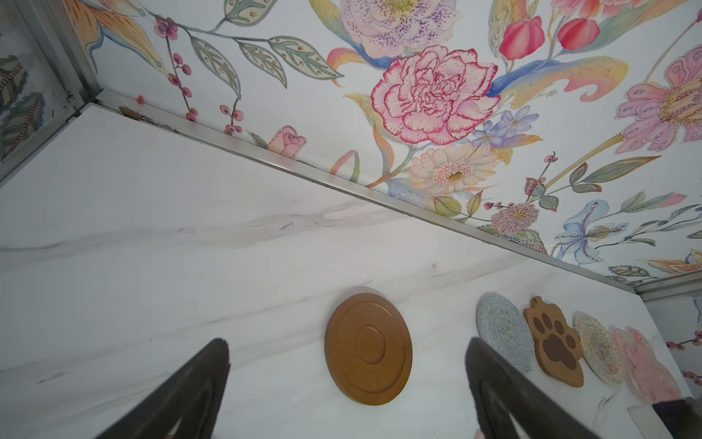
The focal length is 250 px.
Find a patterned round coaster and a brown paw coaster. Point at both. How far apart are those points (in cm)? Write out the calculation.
Patterned round coaster: pixel (503, 328), depth ≈ 37.8 cm
Brown paw coaster: pixel (557, 343), depth ≈ 40.4 cm
Difference across the image ≈ 11.0 cm
Depth difference = 40.4 - 37.8 = 2.6 cm
Straight-line distance = √(difference across the image² + depth difference²) = √(11.0² + 2.6²) = 11.3 cm
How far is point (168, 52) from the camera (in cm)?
30.3
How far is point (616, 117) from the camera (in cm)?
32.0
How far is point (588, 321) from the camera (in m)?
0.46
